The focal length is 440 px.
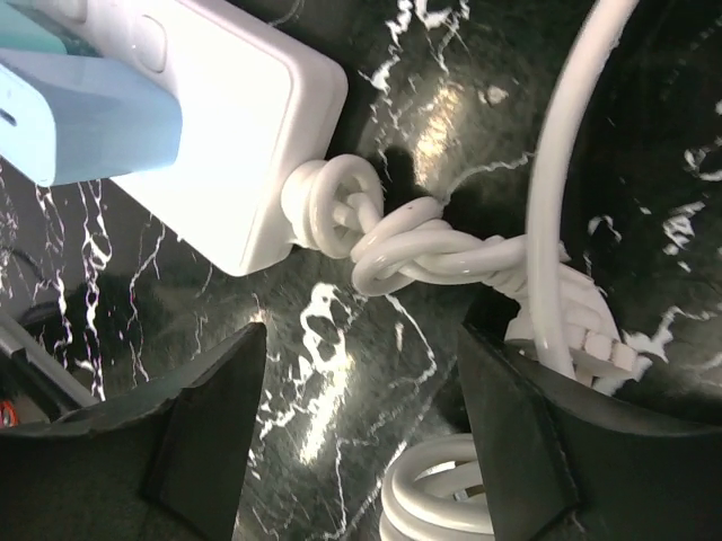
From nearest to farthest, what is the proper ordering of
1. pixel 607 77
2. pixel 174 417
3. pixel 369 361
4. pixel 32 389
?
pixel 174 417 < pixel 607 77 < pixel 369 361 < pixel 32 389

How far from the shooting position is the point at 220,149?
14.0 centimetres

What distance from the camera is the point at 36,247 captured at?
295 mm

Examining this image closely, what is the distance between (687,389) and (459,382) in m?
0.068

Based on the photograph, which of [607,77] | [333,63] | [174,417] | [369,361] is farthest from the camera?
[369,361]

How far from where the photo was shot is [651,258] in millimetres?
118

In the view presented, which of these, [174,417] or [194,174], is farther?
[194,174]

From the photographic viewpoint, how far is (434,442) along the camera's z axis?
157mm

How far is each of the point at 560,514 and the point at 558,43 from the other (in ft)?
0.358

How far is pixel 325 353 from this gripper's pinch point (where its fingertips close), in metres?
0.046

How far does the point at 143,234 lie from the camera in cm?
22.9

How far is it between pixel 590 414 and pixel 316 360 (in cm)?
13.6

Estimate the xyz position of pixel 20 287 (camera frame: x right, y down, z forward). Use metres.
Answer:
(-0.259, 0.010, 0.329)

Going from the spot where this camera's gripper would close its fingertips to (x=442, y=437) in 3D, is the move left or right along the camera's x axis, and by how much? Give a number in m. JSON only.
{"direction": "right", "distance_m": 0.030}

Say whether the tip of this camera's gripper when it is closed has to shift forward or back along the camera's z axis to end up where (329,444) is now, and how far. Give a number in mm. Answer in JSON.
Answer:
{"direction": "forward", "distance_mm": 58}

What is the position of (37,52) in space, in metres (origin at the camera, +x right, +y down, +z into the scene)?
(-0.094, -0.064, 0.125)

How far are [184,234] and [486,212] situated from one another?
10.9 centimetres

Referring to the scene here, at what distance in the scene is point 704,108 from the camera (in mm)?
103

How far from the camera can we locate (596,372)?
0.400ft

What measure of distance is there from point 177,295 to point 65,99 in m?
0.132

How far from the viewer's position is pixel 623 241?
0.394 ft

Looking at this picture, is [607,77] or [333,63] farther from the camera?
[333,63]

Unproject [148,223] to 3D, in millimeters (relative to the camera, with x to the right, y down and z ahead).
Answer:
(-111, -26, 224)

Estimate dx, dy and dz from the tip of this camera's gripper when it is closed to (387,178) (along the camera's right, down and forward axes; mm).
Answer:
(9, -52, 0)

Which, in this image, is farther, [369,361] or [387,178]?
[369,361]

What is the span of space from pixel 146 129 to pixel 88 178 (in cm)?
2.2

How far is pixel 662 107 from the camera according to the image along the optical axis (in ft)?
0.351
